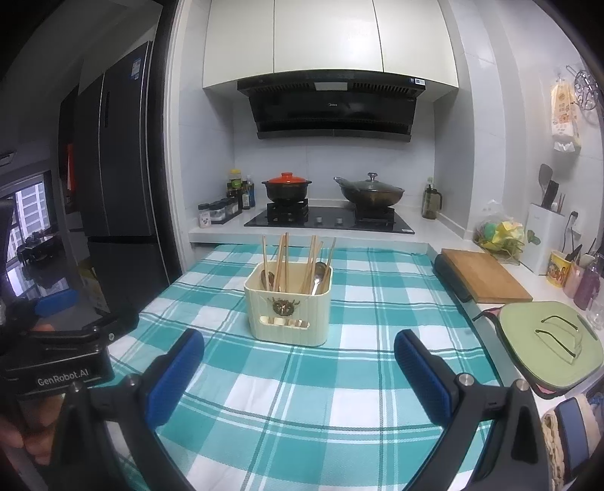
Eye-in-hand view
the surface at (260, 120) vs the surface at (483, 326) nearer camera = surface at (483, 326)
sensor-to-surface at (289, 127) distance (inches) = 44.8
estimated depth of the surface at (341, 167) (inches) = 50.4
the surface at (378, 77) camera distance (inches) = 29.1
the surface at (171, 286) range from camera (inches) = 25.5
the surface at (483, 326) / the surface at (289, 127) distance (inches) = 49.5
